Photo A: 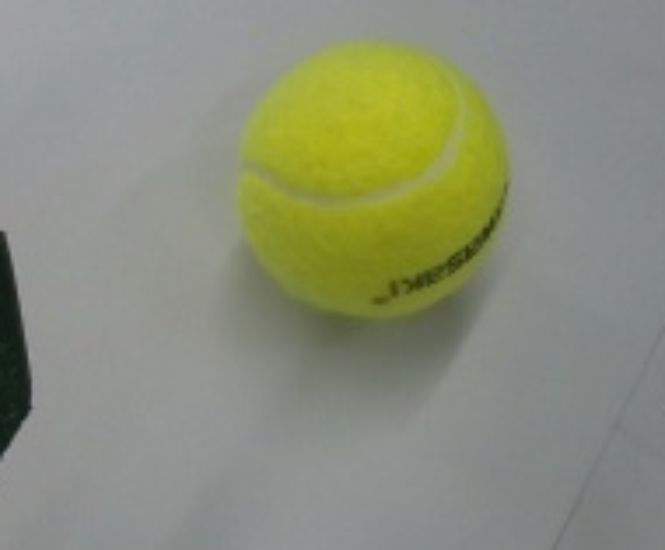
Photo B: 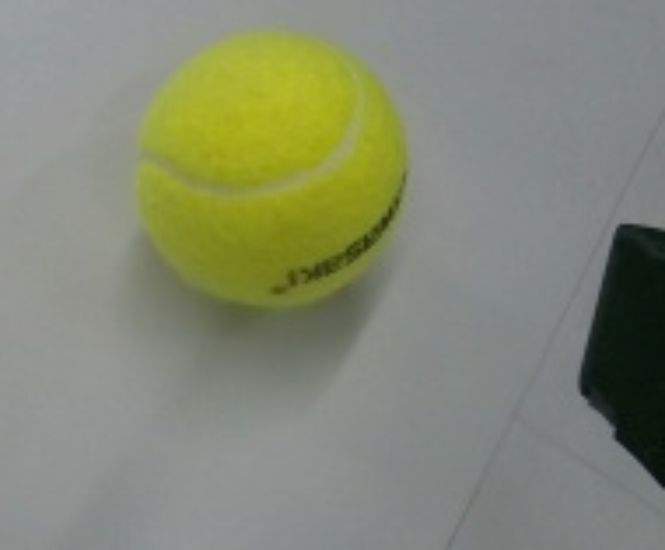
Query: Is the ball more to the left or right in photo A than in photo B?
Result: right
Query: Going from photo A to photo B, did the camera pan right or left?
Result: right
